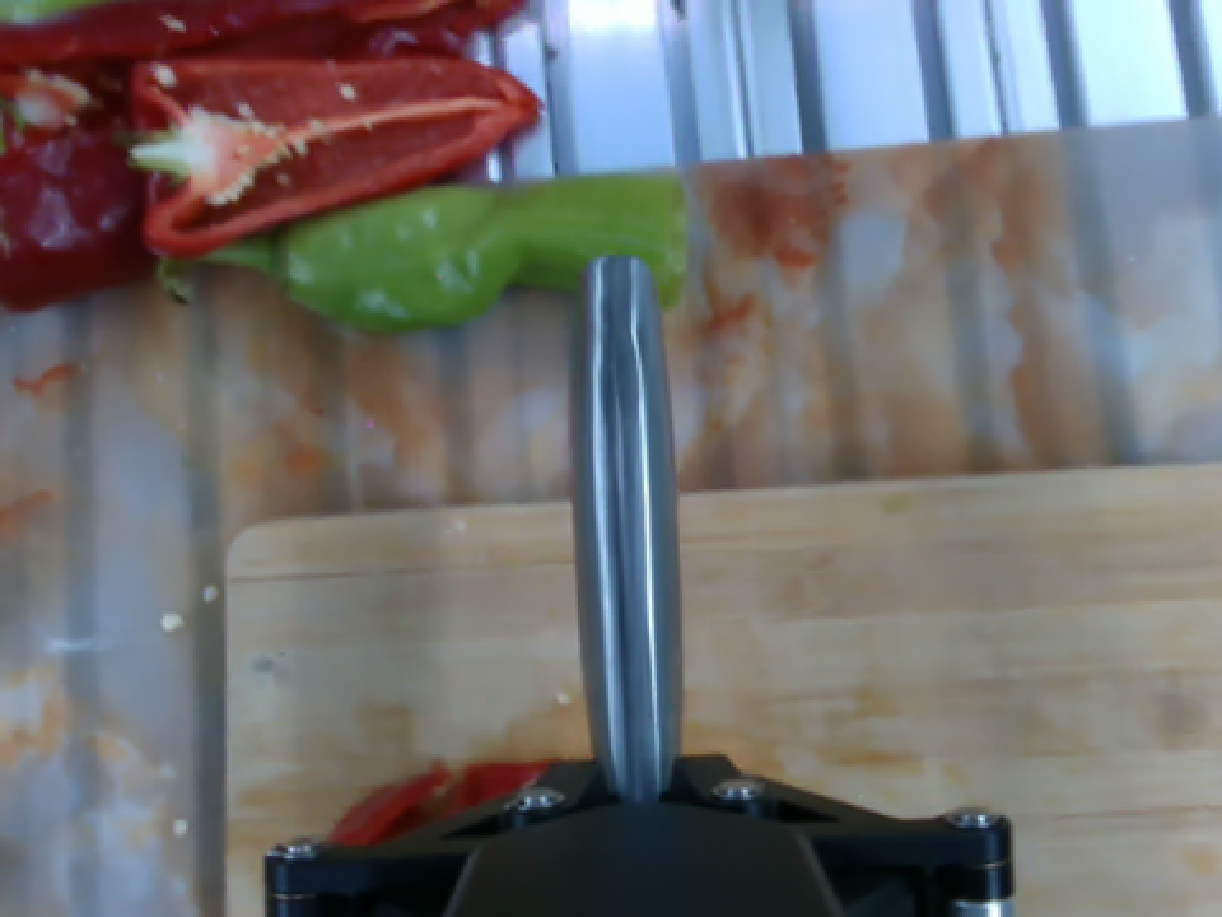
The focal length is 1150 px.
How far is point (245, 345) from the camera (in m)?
0.369
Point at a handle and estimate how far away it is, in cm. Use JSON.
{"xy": [625, 500], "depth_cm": 16.1}
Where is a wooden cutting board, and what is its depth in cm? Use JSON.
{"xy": [1093, 650], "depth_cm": 32.4}
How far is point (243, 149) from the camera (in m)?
0.333
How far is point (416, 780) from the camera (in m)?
0.327
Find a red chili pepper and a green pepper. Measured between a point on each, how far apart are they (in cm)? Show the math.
Red chili pepper: at (31, 215), depth ≈ 33.6 cm
Green pepper: at (403, 263), depth ≈ 34.1 cm
Gap across the image ≈ 10.8 cm
Depth gap = 34.1 - 33.6 = 0.5 cm
Straight-line distance = sqrt(gap across the image^2 + depth gap^2) = sqrt(10.8^2 + 0.5^2) = 10.8 cm
